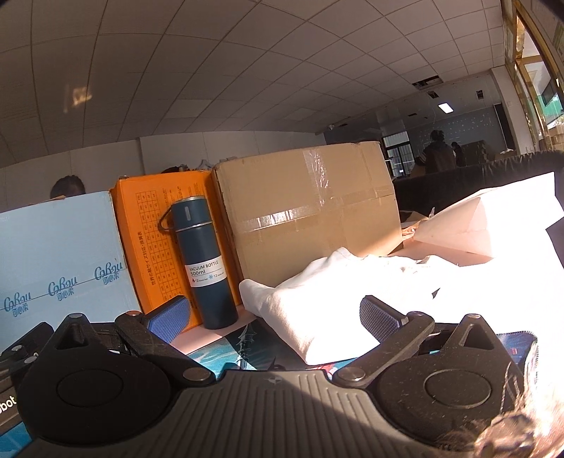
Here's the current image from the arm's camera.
the point at (71, 110) depth from viewpoint: 2.07 m
the bottle seen at (204, 261) camera range: 0.40 m
the point at (262, 129) camera range: 4.95 m
the point at (206, 123) observed depth: 3.96 m
the point at (73, 296) depth: 0.31 m
depth at the point at (60, 346): 0.06 m
